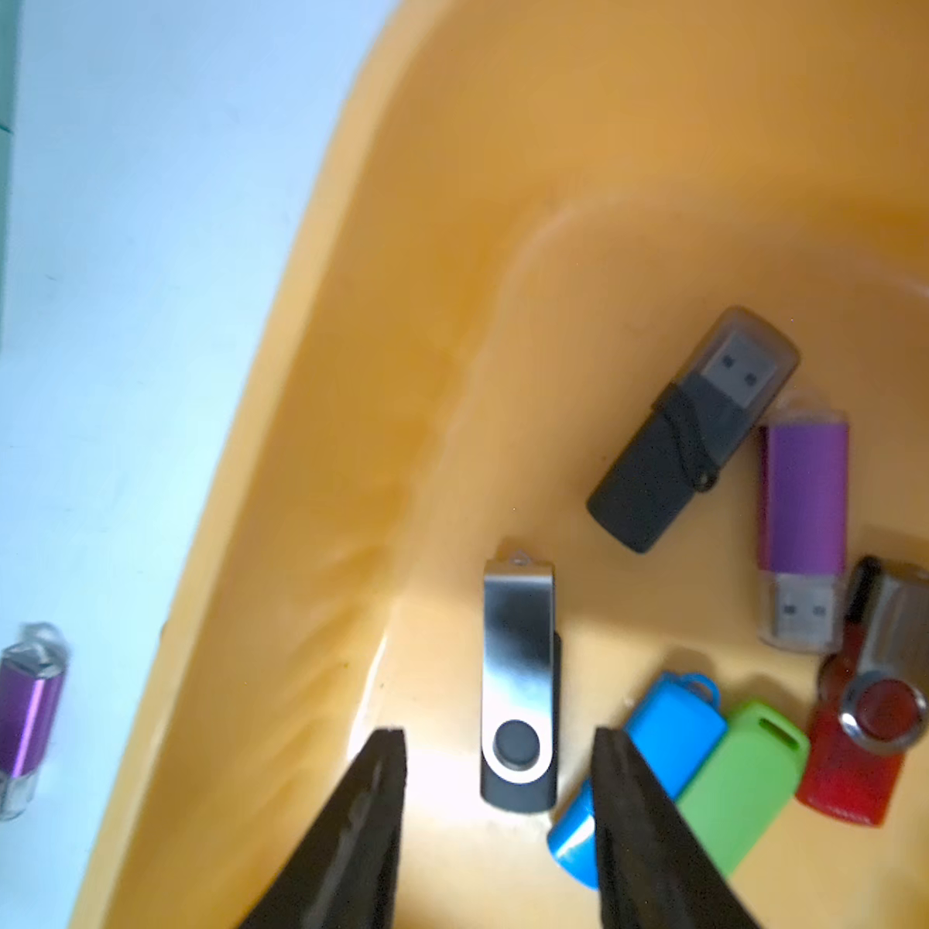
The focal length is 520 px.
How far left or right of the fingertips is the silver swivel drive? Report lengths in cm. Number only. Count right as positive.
0.8
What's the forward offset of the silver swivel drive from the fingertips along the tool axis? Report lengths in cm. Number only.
3.0
